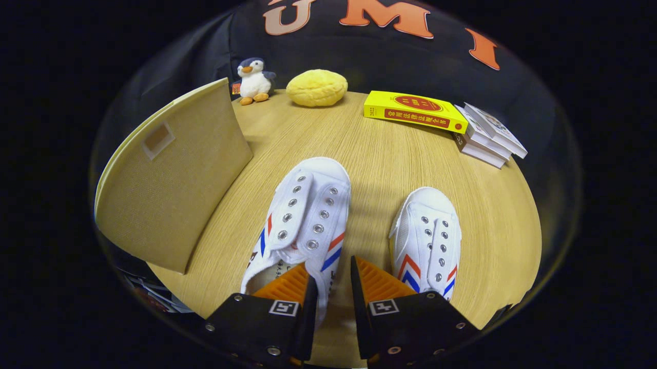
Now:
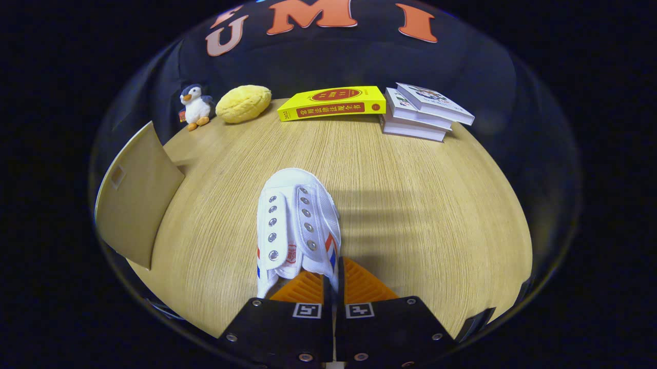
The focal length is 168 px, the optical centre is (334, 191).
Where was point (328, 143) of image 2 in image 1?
[420, 151]
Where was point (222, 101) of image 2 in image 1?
[298, 80]
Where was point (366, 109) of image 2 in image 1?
[450, 126]
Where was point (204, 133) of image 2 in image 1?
[265, 110]
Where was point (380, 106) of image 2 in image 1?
[462, 127]
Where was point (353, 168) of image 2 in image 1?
[447, 182]
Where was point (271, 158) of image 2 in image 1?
[370, 155]
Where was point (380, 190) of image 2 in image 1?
[466, 206]
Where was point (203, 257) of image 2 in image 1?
hidden
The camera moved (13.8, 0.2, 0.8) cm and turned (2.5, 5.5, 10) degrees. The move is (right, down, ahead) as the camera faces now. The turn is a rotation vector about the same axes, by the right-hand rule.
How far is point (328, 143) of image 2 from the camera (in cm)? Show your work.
Same point in image 1: (420, 151)
Lens distortion: too large to triangulate
Depth by eye ~ 30.3 cm
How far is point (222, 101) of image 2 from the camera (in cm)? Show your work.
Same point in image 1: (298, 80)
Lens distortion: too large to triangulate
Depth by eye ~ 33.8 cm
